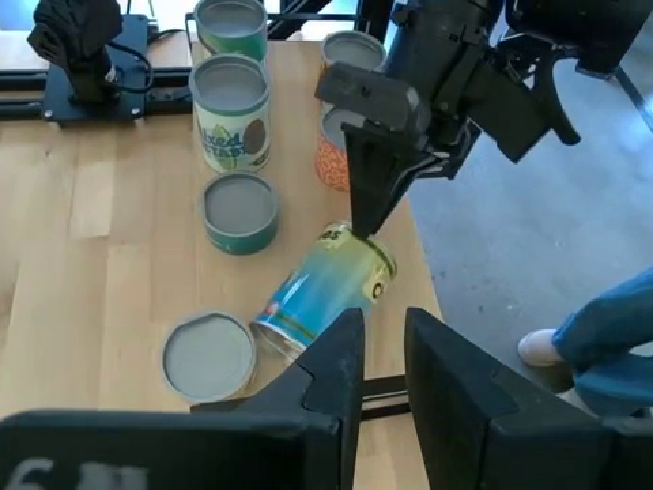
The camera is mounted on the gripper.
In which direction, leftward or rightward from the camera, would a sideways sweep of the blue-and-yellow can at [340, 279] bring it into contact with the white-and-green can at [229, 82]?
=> Leftward.
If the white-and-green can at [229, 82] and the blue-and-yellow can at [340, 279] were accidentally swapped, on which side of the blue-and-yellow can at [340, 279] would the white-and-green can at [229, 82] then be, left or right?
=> Right.
